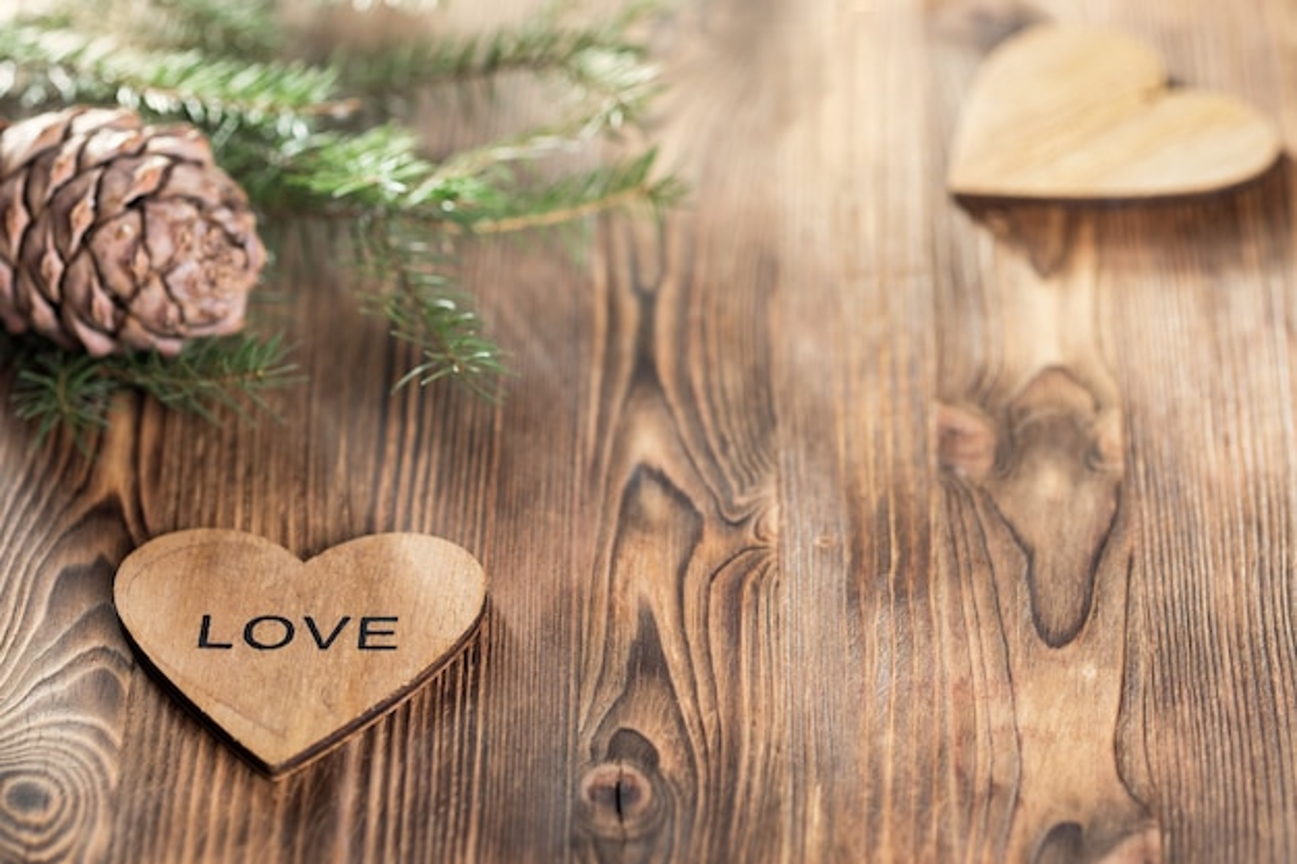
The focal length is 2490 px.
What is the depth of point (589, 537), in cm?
51.3
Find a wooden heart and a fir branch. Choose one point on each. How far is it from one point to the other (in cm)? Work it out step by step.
Wooden heart: pixel (297, 630), depth ~ 48.8 cm
Fir branch: pixel (148, 373), depth ~ 52.2 cm
Offset in the image plane ~ 6.3 cm
Depth offset = 52.2 - 48.8 = 3.4 cm
Total distance = sqrt(offset in the image plane**2 + depth offset**2) = sqrt(6.3**2 + 3.4**2) = 7.2 cm
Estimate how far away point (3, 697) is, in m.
0.482
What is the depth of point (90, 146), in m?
0.500
